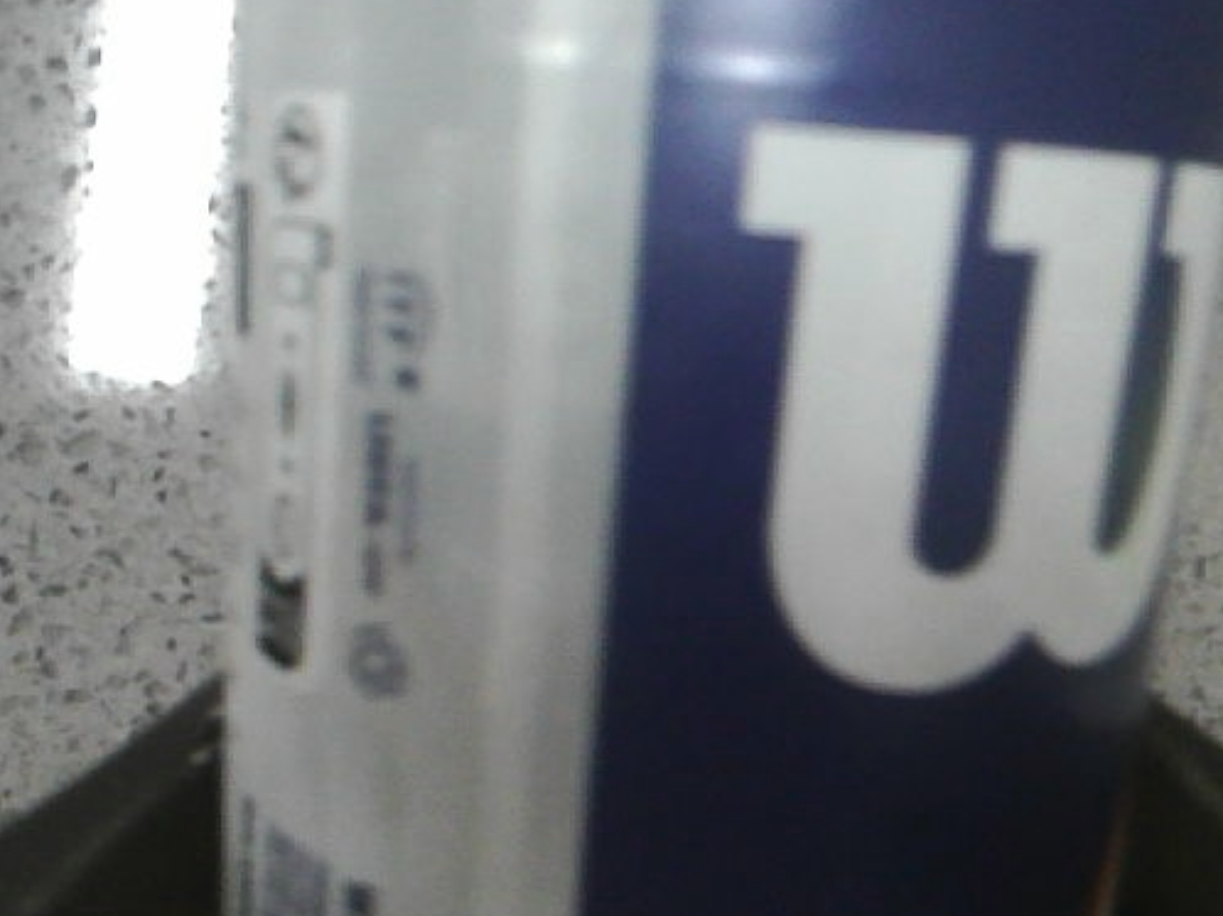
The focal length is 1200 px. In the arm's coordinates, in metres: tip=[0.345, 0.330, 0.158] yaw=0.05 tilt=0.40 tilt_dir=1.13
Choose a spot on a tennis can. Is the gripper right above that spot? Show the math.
Tennis can: pixel (720, 462)
Where the gripper would land: (684, 740)
Gap right in the image ~ -0.008 m (as if seen from straight overhead; perspective puts the point's pixel right of the landing spot)
Gap up in the image ~ 0.029 m
Image right, in the arm's axes = (cos(yaw), sin(yaw)) = (cos(0.05), sin(0.05)) = (0.999, 0.050)
Image up, in the arm's axes = (-sin(yaw), cos(yaw)) = (-0.050, 0.999)
Move = gap right * image right + gap up * image up = -0.008 * (0.999, 0.050) + 0.029 * (-0.050, 0.999) = (-0.009, 0.029) m
New position = tip + move = (0.345, 0.330) + (-0.009, 0.029) = (0.336, 0.359) m
Distance to move = sqrt((-0.009)**2 + 0.029**2) = 0.030 m
Lined up (within 0.02 m)? 0.030 >= 0.02, so no
